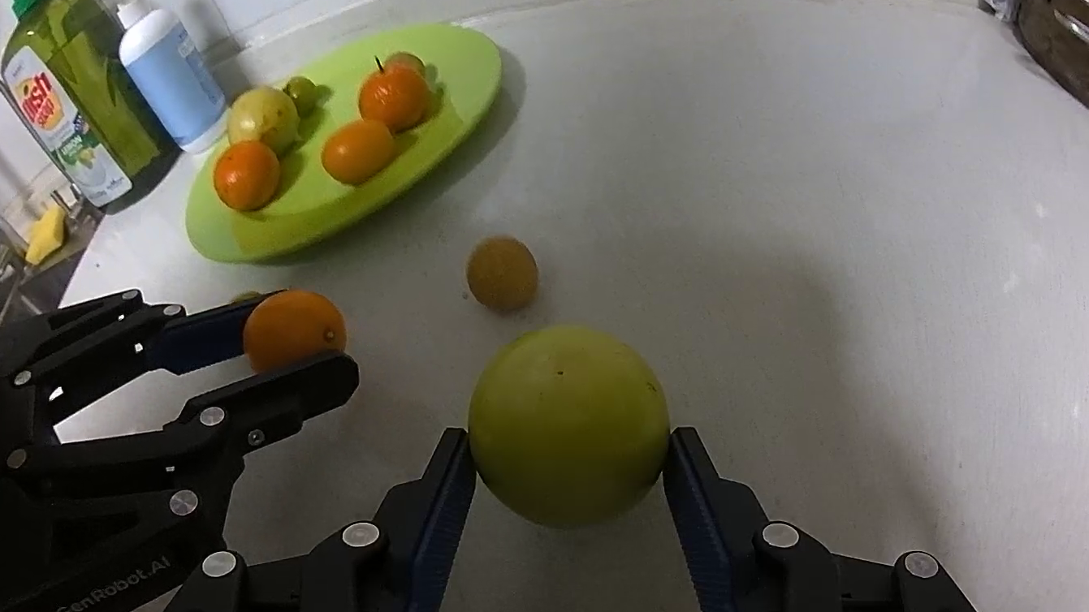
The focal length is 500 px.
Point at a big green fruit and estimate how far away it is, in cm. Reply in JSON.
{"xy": [568, 425], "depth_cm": 9.8}
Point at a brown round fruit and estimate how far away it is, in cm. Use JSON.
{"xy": [501, 264], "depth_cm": 17.1}
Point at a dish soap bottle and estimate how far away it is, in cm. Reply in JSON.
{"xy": [198, 99], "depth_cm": 30.1}
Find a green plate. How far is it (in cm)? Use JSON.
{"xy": [311, 205], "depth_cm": 23.9}
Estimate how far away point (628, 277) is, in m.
0.19
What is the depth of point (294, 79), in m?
0.28
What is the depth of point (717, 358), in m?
0.16
